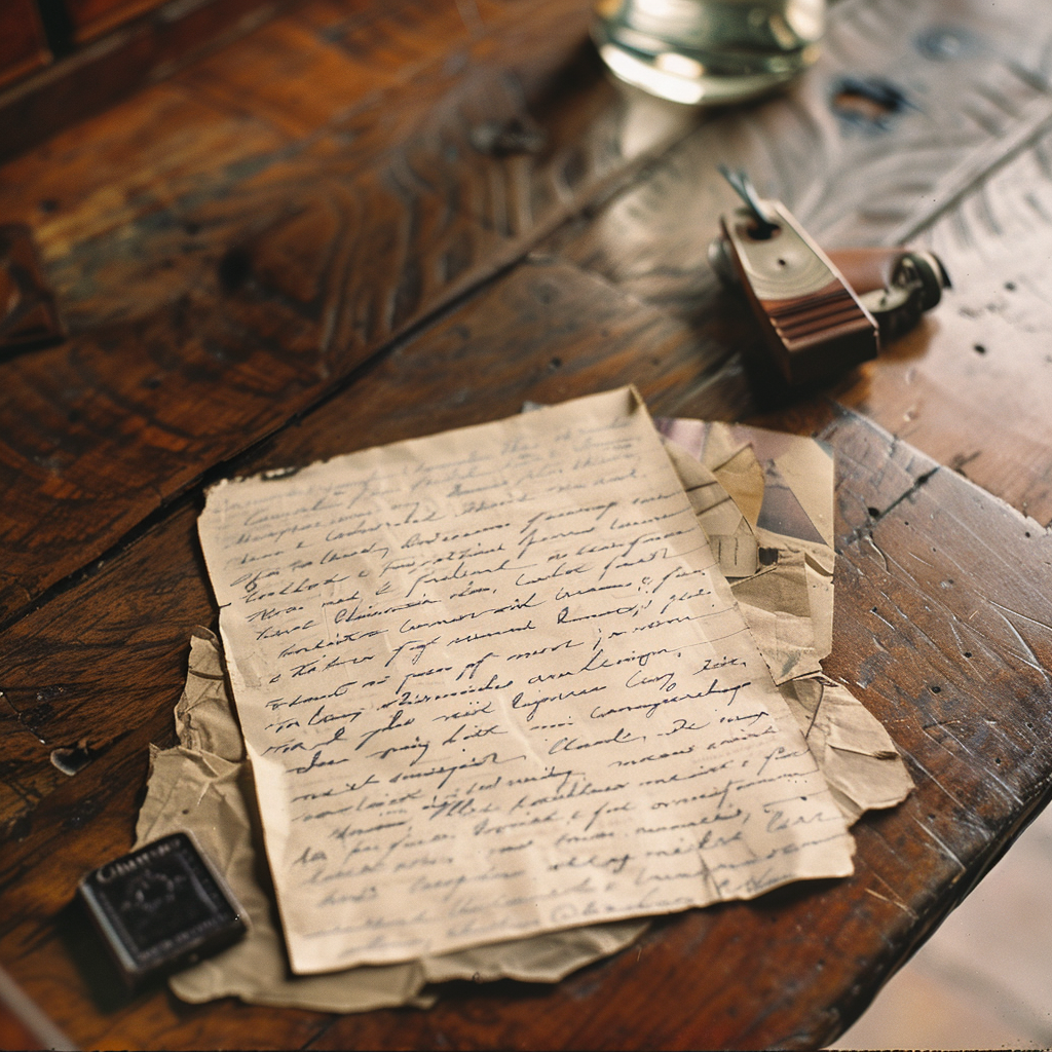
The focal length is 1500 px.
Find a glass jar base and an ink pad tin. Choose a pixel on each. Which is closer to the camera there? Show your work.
Glass jar base: pixel (693, 75), depth ~ 66.0 cm
Ink pad tin: pixel (161, 909), depth ~ 40.7 cm
Depths: 40.7 < 66.0
Closer to the camera: ink pad tin
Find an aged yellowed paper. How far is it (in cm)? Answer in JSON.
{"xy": [499, 691], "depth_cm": 45.2}
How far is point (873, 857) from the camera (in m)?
0.422
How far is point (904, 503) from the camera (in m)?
0.501
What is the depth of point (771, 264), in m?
0.539
